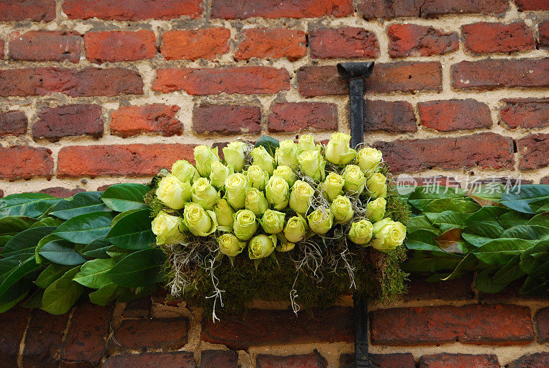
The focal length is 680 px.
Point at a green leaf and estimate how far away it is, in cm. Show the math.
Pixel: (86, 227)
Edges: (54, 233), (112, 220)
Apparent size = √((112 − 54)² + (233 − 220)²) = 59 px
True size ≈ 8.4 cm
Depth = focal length × true size ÷ apparent size = 680 × 8.4 ÷ 59 = 96.8 cm
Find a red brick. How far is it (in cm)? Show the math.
Pixel: (451, 325)
Edges: (370, 326), (531, 323)
Apparent size = √((531 − 370)² + (326 − 323)²) = 161 px
True size ≈ 23.8 cm
Depth = focal length × true size ÷ apparent size = 680 × 23.8 ÷ 161 = 100.5 cm
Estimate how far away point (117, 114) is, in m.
1.15
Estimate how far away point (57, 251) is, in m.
0.95
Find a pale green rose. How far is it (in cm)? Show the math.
Pixel: (168, 228)
Edges: (153, 220), (184, 238)
Apparent size = √((184 − 153)² + (238 − 220)²) = 36 px
True size ≈ 4.7 cm
Depth = focal length × true size ÷ apparent size = 680 × 4.7 ÷ 36 = 88.8 cm
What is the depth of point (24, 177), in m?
1.13
